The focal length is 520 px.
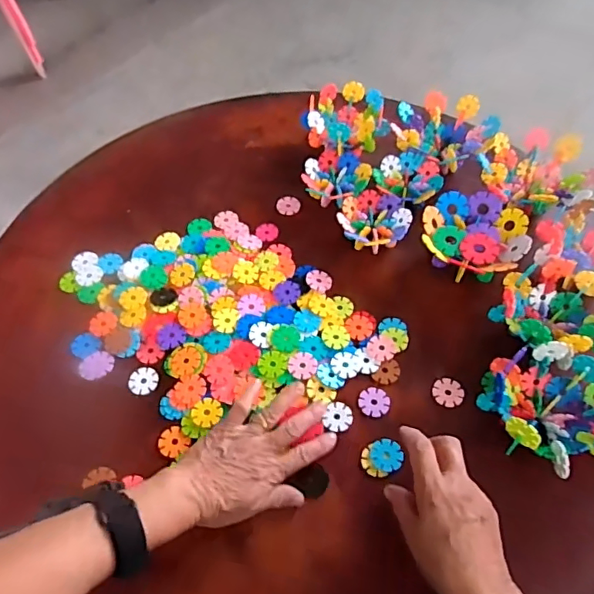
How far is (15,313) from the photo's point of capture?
61.5 centimetres

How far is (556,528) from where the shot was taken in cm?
45.6

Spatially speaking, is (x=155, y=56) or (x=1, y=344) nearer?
(x=1, y=344)

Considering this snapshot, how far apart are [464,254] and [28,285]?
1.723ft

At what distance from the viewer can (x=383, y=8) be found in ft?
6.11

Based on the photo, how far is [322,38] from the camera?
5.645 ft

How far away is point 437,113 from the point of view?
73.9cm

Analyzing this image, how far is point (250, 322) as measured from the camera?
0.59 m

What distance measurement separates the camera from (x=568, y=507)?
46.0 cm

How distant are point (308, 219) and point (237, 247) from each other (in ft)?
0.35

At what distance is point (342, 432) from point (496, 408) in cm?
14.9

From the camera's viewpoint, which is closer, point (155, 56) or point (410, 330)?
point (410, 330)

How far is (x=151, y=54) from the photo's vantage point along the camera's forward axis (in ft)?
5.90

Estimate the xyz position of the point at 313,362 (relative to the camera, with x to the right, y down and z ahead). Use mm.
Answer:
(18, 71, 557)

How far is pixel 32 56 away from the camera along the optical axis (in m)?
1.66

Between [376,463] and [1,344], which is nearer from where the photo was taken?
[376,463]

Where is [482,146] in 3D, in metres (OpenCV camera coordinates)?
(0.243, -0.198, 0.677)

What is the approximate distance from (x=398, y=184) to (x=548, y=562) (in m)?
0.46

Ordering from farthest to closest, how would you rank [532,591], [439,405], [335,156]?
[335,156], [439,405], [532,591]

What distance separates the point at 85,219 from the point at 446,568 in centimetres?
59.3

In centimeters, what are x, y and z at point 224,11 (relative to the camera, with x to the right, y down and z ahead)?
(-26.3, -103.2, 186.8)

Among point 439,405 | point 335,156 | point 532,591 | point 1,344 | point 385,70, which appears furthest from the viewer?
point 385,70

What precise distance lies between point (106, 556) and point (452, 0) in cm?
217.7
